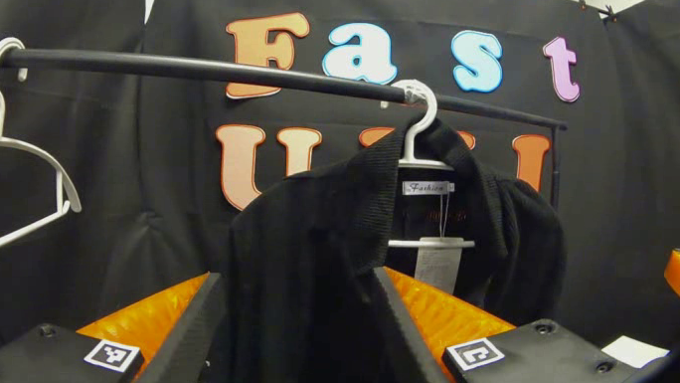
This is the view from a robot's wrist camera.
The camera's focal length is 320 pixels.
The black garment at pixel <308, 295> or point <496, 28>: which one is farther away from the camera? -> point <496, 28>
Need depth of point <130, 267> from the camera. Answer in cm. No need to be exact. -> ~86cm
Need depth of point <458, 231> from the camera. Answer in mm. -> ~338mm
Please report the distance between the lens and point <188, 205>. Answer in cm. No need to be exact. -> ~99cm
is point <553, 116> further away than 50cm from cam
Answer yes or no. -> yes
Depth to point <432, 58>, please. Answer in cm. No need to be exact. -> ~94cm
